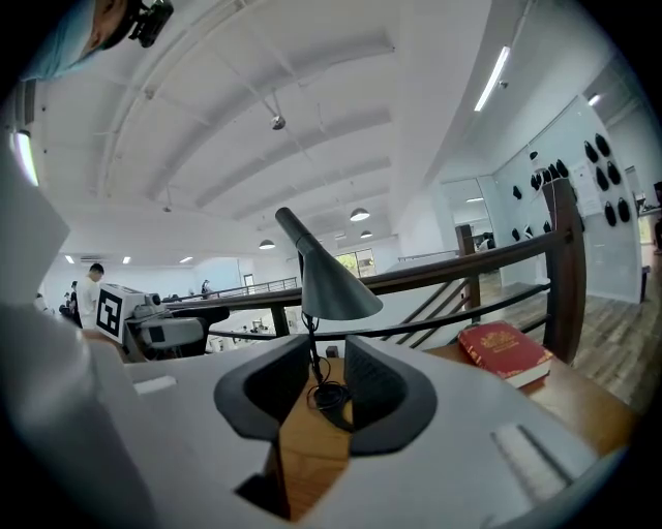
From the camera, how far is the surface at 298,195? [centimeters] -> Depth: 501 cm.
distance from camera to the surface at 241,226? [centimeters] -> About 593 cm from the camera.
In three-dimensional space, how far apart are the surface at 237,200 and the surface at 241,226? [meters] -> ~1.58 m
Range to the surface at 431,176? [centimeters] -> About 218 cm.
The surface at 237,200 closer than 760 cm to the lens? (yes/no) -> Yes.
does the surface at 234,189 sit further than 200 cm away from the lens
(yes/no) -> Yes.
